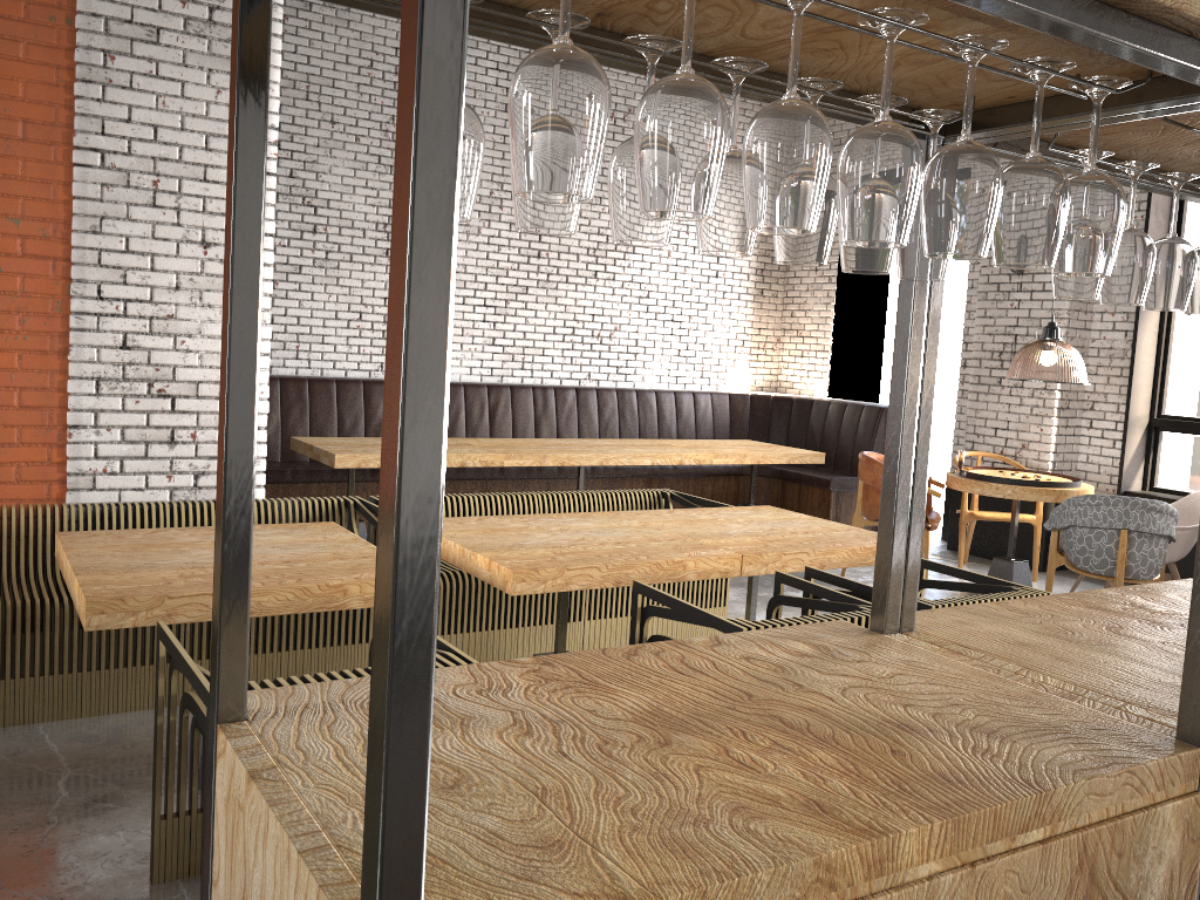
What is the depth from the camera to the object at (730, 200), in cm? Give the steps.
Opposite edges: (738, 57), (725, 256)
Physical span across the view: about 28.5 cm
Span in the image = sqrt((738 - 725)^2 + (256 - 57)^2) = 199 px
Focal length: about 1040 px
Distance = focal length * physical span / span in the image = 1040 * 28.5 / 199 = 148.9 cm
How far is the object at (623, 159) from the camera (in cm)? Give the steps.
Opposite edges: (647, 35), (638, 247)
Physical span across the view: about 28.8 cm
Span in the image = sqrt((647 - 638)^2 + (247 - 35)^2) = 212 px
Distance = focal length * physical span / span in the image = 1040 * 28.8 / 212 = 141.3 cm
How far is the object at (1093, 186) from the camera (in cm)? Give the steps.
Opposite edges: (1116, 77), (1084, 277)
Physical span across the view: about 28.5 cm
Span in the image = sqrt((1116 - 1084)^2 + (277 - 77)^2) = 203 px
Distance = focal length * physical span / span in the image = 1040 * 28.5 / 203 = 146.0 cm
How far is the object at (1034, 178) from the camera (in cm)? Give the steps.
Opposite edges: (1046, 57), (1023, 270)
Physical span across the view: about 28.8 cm
Span in the image = sqrt((1046 - 1023)^2 + (270 - 57)^2) = 214 px
Distance = focal length * physical span / span in the image = 1040 * 28.8 / 214 = 140.0 cm
